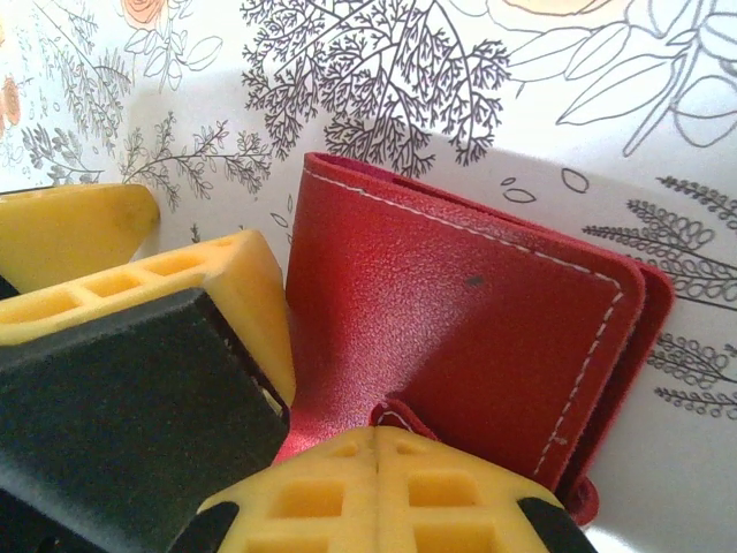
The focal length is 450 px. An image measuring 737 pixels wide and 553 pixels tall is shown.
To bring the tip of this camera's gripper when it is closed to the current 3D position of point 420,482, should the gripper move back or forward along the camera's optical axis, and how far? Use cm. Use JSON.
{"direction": "back", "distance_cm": 2.3}

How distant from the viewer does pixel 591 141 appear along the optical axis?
7.6 centimetres

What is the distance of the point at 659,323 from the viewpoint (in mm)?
71

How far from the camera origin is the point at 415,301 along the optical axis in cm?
8.2

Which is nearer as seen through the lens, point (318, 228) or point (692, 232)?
point (692, 232)

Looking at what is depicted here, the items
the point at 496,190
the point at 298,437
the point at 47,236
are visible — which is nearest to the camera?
the point at 496,190

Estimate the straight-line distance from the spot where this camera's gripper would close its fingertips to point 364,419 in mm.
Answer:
6

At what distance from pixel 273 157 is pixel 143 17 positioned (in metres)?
0.086

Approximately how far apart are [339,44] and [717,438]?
4.29 inches

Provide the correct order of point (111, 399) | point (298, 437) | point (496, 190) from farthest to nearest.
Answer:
point (298, 437) > point (496, 190) > point (111, 399)

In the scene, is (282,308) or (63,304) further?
(282,308)

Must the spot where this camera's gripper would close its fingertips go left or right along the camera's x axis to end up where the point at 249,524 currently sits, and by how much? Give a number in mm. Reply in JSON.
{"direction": "left", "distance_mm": 17}

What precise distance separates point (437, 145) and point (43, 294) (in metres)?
0.078

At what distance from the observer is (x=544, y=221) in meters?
0.083

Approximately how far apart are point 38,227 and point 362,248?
12.6 centimetres

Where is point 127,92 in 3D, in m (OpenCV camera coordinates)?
(-0.097, -0.072, 0.176)

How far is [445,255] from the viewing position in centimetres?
7.7

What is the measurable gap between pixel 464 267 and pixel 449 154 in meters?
0.030

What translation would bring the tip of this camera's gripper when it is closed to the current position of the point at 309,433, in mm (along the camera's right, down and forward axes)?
(-16, 2, 13)

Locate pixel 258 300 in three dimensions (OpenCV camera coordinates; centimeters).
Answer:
(-2.2, 0.5, 8.9)

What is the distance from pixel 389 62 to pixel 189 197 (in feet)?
0.307

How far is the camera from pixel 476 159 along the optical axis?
90 millimetres

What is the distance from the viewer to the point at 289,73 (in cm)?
11.8

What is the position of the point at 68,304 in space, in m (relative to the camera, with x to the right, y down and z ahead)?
(-0.051, 0.005, 0.075)

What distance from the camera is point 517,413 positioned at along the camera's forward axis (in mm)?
75

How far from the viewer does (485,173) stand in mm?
89
